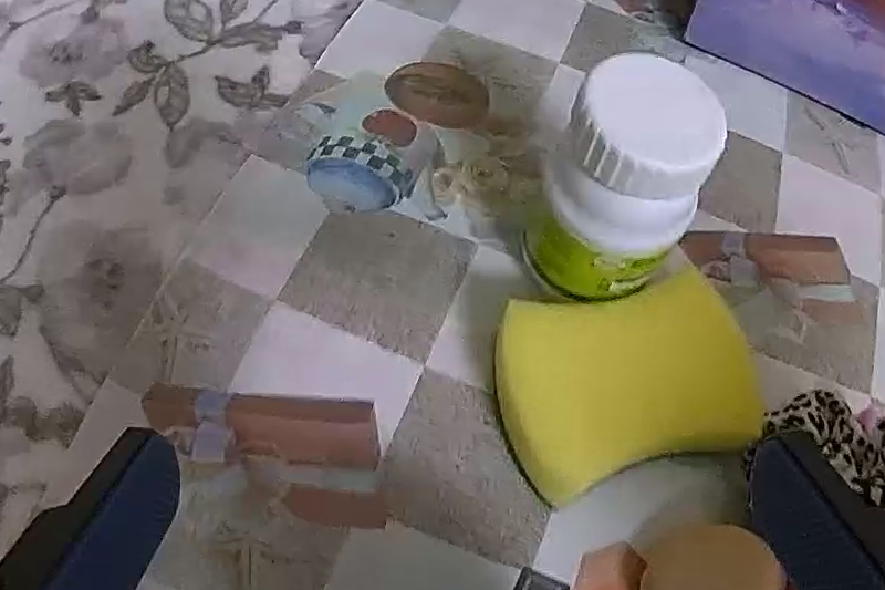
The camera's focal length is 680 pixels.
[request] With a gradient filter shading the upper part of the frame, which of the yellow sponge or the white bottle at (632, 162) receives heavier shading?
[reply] the white bottle
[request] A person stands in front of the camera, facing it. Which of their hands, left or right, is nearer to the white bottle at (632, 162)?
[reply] left
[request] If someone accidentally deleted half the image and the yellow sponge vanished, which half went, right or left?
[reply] right
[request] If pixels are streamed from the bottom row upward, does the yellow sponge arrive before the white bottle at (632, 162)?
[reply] yes
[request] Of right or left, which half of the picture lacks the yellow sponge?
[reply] left
